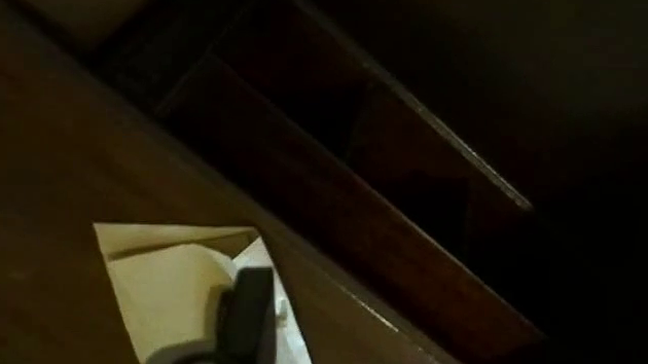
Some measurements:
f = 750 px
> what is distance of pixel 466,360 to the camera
Somewhere near 58.9 cm.
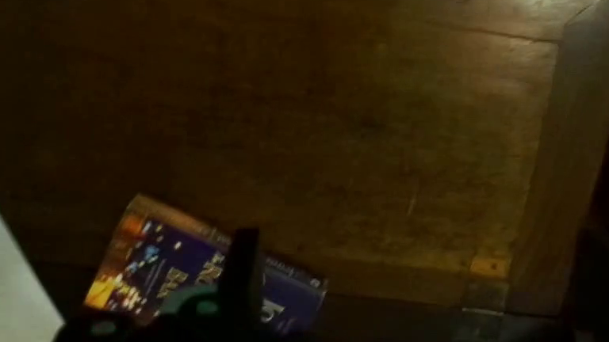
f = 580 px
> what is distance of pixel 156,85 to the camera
Somewhere near 50.0 cm.
